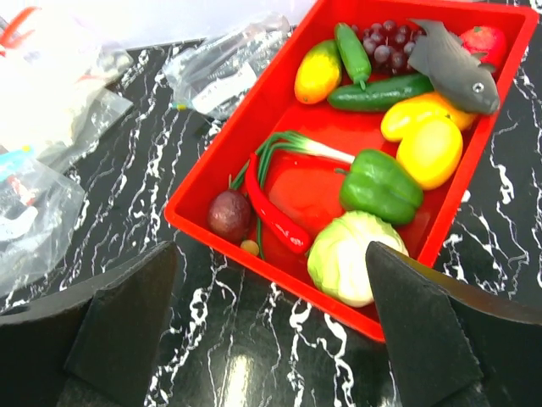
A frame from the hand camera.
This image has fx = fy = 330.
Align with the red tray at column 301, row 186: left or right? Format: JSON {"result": "right"}
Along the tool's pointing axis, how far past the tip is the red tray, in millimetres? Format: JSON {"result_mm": 231}
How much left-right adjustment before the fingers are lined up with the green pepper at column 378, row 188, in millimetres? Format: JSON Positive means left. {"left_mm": -113}
